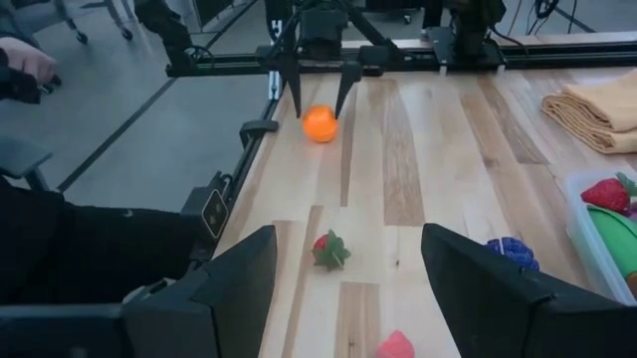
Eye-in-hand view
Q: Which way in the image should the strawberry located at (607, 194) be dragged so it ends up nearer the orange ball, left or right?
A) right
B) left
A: B
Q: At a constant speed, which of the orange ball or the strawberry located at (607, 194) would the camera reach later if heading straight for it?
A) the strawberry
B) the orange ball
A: B
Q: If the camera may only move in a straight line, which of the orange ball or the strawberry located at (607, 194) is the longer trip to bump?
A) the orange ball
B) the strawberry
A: A
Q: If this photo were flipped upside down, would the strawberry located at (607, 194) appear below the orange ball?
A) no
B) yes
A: A
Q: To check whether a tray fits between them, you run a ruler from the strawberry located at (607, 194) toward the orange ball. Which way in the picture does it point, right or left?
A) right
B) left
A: B
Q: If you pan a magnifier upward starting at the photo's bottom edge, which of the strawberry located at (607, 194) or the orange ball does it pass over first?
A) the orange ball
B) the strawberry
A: B
